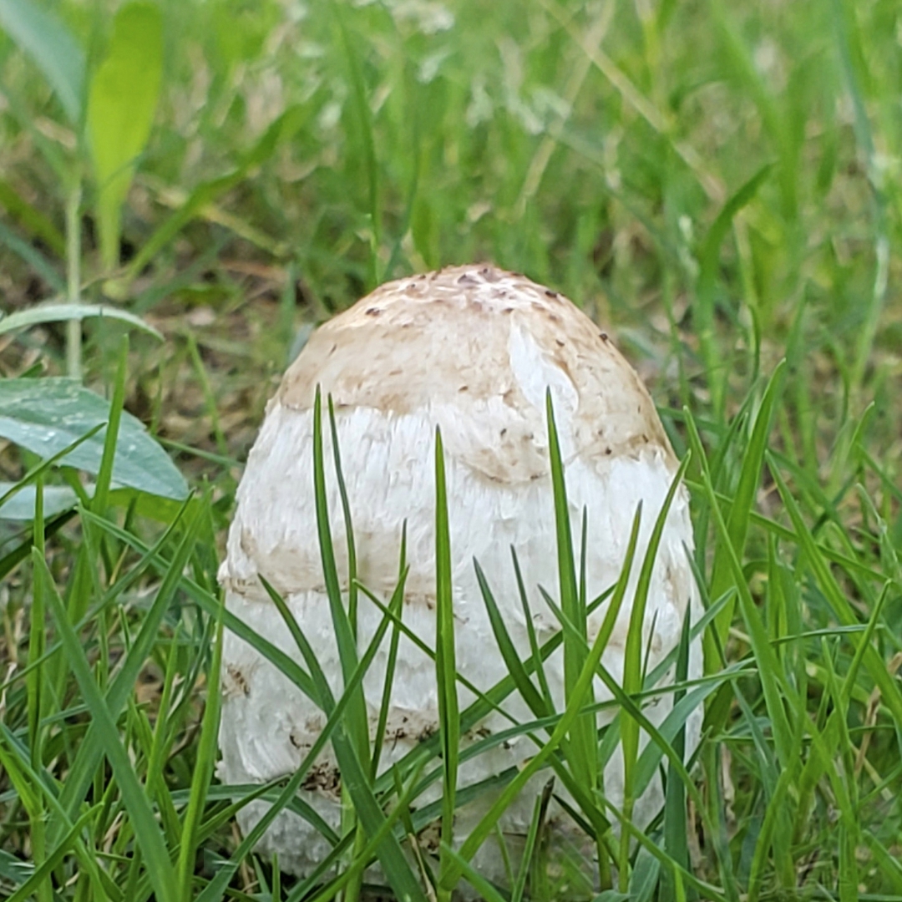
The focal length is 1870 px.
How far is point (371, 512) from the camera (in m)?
0.255
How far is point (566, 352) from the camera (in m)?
0.267
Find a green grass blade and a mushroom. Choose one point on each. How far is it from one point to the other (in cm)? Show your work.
Green grass blade: pixel (638, 667), depth ≈ 23.8 cm
Mushroom: pixel (494, 509), depth ≈ 25.4 cm
Offset across the image ≈ 2.7 cm
Depth offset = 25.4 − 23.8 = 1.6 cm
Straight-line distance = √(offset across the image² + depth offset²) = √(2.7² + 1.6²) = 3.1 cm
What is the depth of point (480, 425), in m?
0.258
